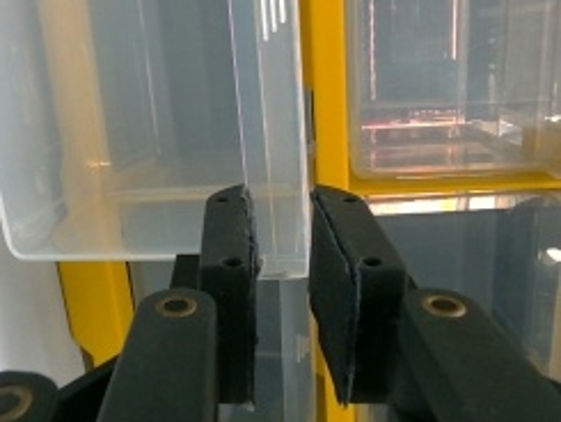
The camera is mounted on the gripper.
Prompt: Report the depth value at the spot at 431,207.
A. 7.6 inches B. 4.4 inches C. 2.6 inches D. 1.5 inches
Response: A.

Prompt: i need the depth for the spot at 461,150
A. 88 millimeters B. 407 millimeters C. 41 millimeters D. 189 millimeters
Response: D.

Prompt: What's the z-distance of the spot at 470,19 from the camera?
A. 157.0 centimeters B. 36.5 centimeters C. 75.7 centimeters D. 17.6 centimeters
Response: D.

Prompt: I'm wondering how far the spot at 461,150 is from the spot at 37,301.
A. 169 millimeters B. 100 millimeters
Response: A.

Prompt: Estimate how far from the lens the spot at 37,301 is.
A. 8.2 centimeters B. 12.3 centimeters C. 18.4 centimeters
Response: C.

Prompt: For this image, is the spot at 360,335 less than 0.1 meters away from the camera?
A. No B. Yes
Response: B.

